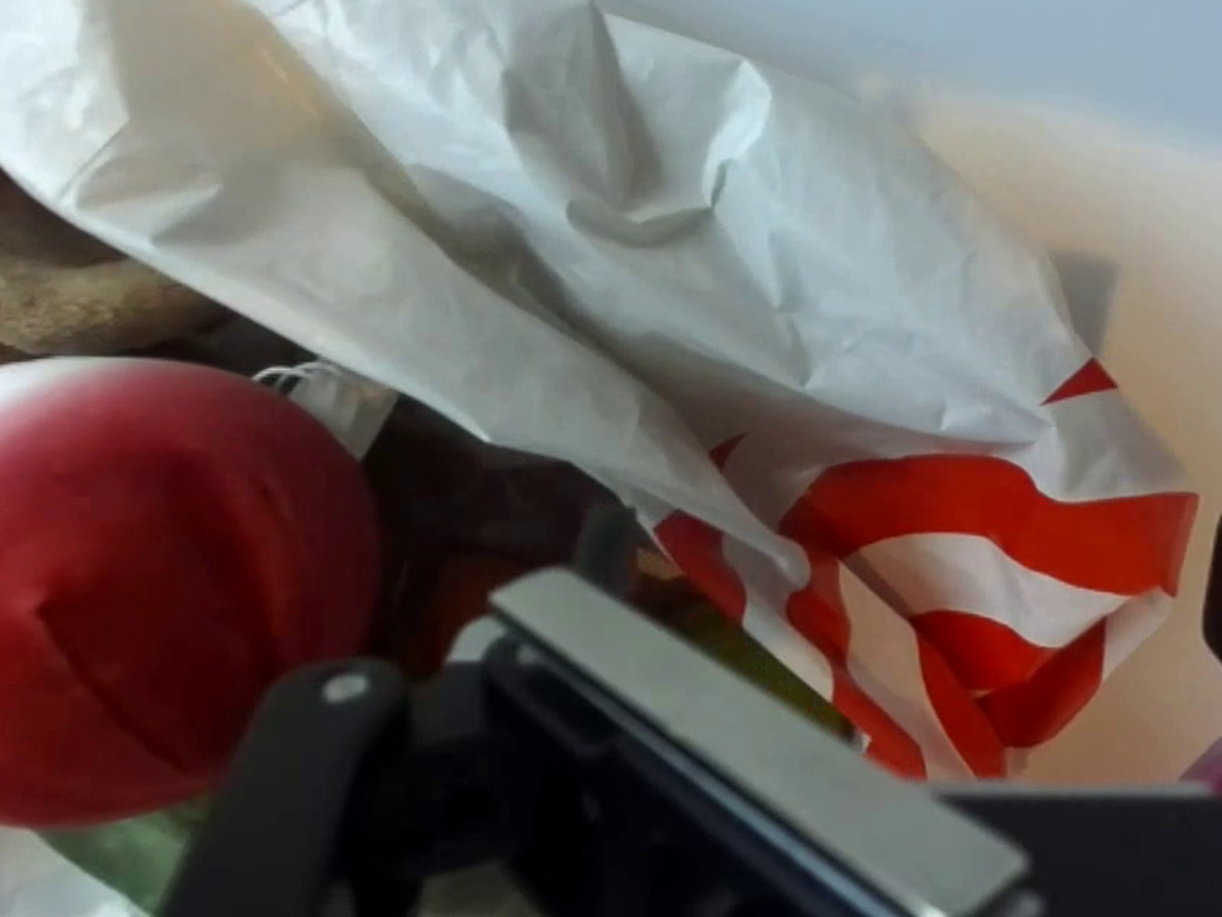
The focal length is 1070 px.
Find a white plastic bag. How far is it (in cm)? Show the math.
Pixel: (575, 222)
Edges: (435, 408), (681, 38)
Span in pixels = √((681 − 435)² + (408 − 38)²) = 444 px
Actual span ≈ 8.7 cm
Distance = focal length × actual span / span in pixels = 1070 × 8.7 / 444 = 21.0 cm
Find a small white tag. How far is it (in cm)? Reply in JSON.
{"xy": [341, 397], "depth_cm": 21.3}
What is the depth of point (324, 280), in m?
0.201
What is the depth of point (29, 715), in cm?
16.1
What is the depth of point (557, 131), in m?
0.205
